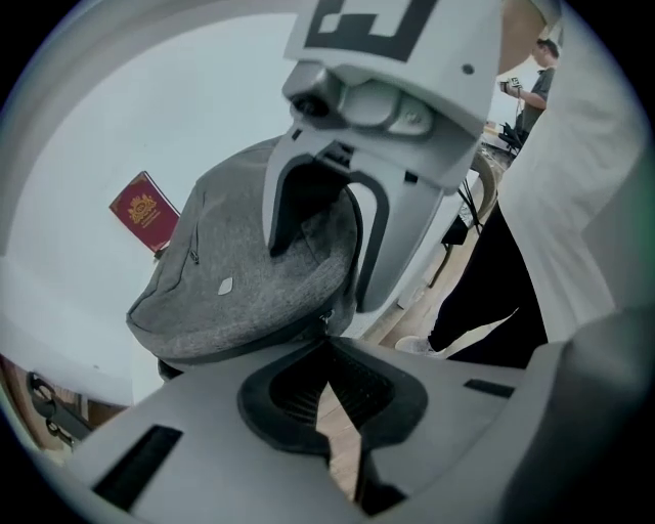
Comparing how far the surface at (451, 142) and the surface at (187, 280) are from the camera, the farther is the surface at (187, 280).
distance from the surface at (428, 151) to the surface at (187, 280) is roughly 29.3 centimeters
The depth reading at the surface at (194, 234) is 21.4 centimeters.
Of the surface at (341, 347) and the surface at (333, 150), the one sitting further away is the surface at (333, 150).
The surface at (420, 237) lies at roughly 8.6 centimeters from the camera.
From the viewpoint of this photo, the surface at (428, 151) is 6.4 centimeters away.
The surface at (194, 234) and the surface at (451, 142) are 33.1 centimeters apart.
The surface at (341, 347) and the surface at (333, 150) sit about 12.9 centimeters from each other.
